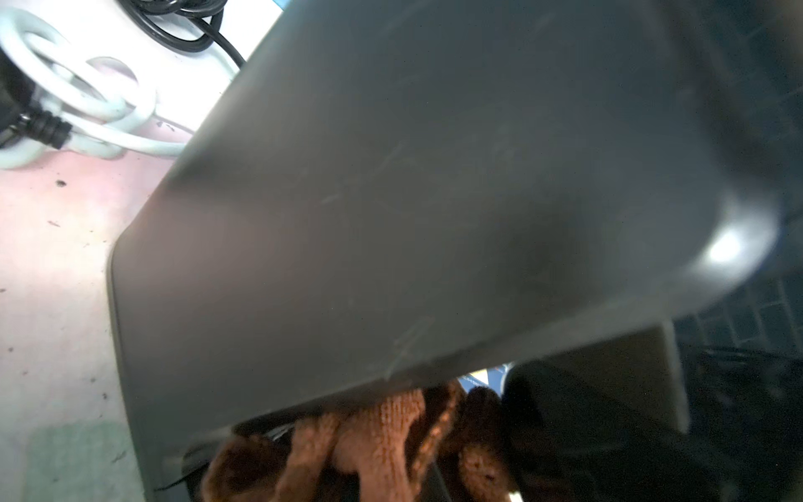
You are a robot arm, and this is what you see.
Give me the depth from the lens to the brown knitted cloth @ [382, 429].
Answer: around 61 millimetres
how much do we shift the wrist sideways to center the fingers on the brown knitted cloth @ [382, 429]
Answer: 2 millimetres left
